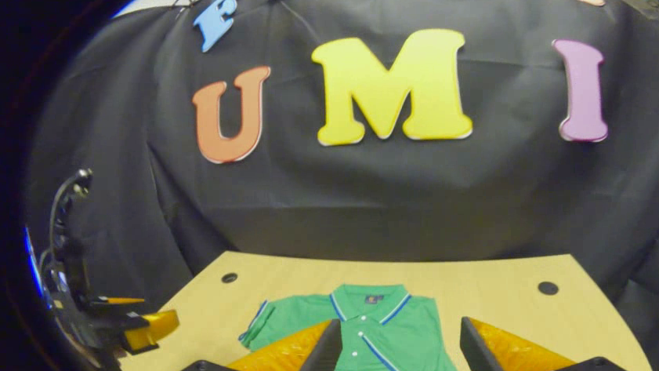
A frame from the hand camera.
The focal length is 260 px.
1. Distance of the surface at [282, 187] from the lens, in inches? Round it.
~27 in
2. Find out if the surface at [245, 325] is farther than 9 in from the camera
yes
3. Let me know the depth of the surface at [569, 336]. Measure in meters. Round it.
~0.21 m
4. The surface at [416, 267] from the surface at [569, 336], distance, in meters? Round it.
~0.43 m
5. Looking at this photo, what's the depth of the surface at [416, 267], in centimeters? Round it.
~59 cm
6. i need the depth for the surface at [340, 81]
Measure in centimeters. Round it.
~56 cm
